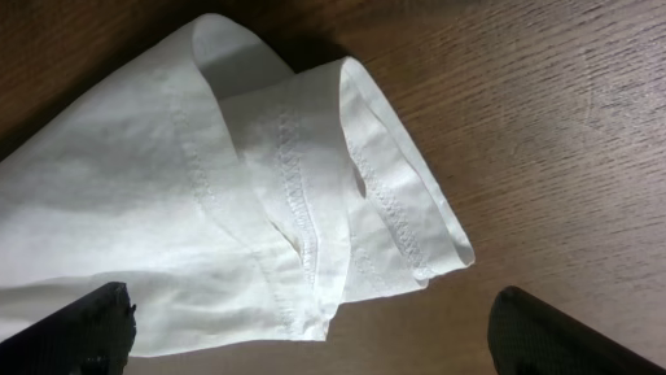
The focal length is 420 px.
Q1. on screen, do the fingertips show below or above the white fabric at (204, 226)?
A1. Below.

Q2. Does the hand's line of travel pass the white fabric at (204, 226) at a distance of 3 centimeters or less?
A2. No.

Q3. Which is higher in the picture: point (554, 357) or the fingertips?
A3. The fingertips.

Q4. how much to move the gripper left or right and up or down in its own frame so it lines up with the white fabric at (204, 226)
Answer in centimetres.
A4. Left by 4.3 centimeters, then down by 2.6 centimeters.

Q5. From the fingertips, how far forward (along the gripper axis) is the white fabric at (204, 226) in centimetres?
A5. 6.8 centimeters.

